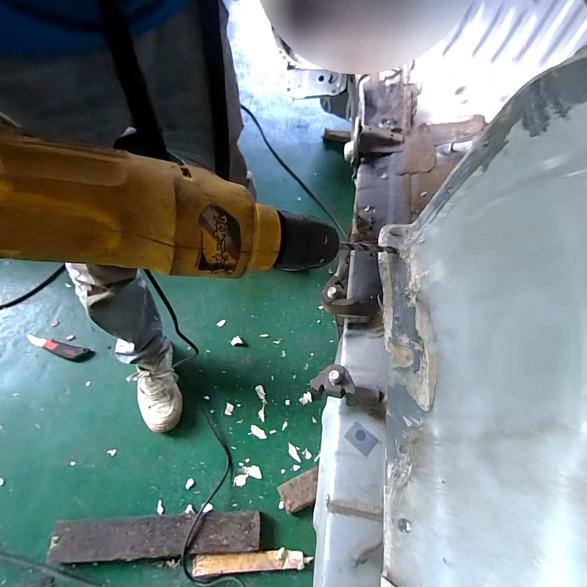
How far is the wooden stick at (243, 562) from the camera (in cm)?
70.3
